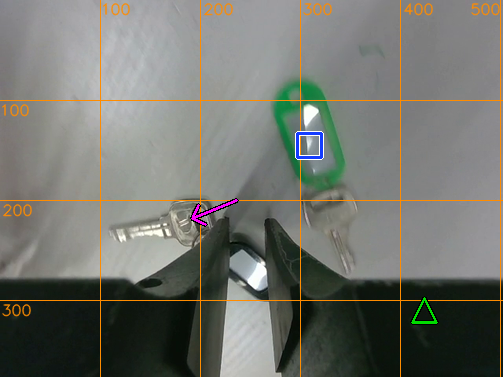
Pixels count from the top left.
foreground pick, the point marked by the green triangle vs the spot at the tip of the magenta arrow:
the point marked by the green triangle
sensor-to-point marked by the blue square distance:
5.3 in
